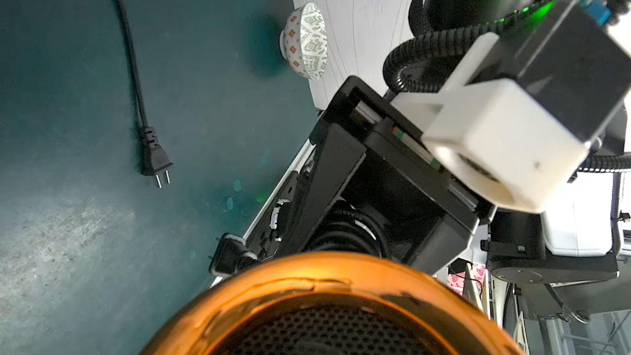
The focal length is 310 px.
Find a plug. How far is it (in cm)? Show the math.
Position in the image: (156, 162)
Edges: (156, 135), (158, 186)
Size in the image = √((158 − 156)² + (186 − 135)²) = 51 px
True size ≈ 4.9 cm
Distance = focal length × true size / size in the image = 310 × 4.9 / 51 = 29.8 cm
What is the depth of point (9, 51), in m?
0.21
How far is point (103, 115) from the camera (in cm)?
27.2
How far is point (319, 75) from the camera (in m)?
0.57
